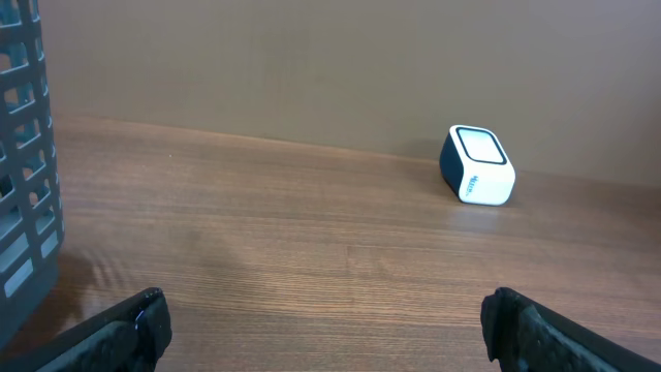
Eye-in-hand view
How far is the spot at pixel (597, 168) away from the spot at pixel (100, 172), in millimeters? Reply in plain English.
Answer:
Just about 906 millimeters.
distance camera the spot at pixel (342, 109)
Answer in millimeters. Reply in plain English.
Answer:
Somewhere near 606 millimeters.
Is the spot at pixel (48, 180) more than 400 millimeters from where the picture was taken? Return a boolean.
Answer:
False
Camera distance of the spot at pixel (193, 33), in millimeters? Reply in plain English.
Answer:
Depth: 530 millimeters.
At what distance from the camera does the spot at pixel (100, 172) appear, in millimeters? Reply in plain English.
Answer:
The camera is 450 millimeters from the spot at pixel (100, 172).
